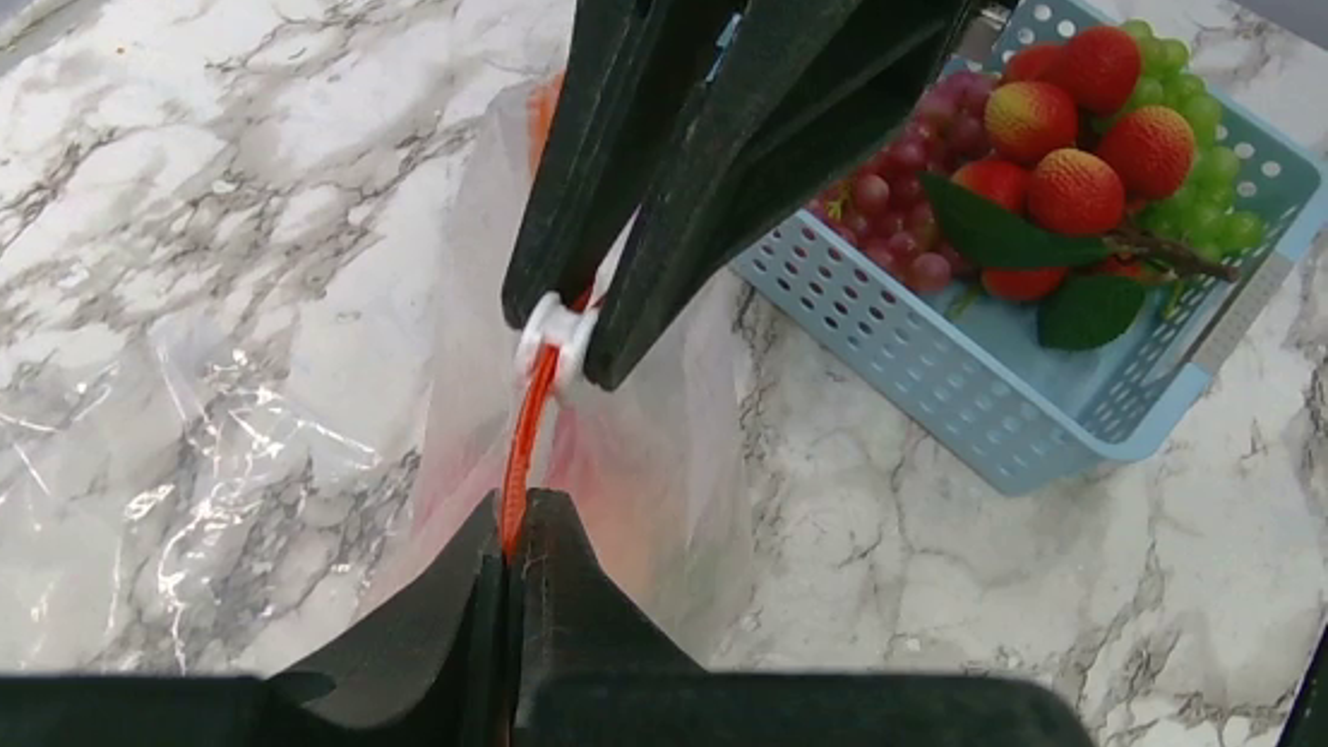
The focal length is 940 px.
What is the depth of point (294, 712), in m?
0.037
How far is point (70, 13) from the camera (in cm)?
53.1
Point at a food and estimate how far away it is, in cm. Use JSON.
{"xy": [1031, 116], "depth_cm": 41.8}
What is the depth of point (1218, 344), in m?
0.391
